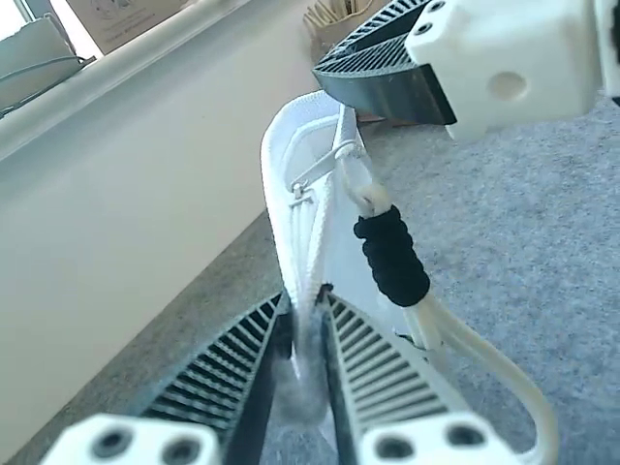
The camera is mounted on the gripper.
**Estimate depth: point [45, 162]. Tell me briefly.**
0.535 meters, roughly.

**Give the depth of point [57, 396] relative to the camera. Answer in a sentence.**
Point [57, 396] sits about 0.565 meters away.

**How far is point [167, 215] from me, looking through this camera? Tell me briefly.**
Estimated at 0.642 meters.

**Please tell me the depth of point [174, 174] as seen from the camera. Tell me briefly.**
Approximately 0.645 meters.

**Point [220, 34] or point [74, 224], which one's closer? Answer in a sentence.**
Point [74, 224] is nearer the lens.

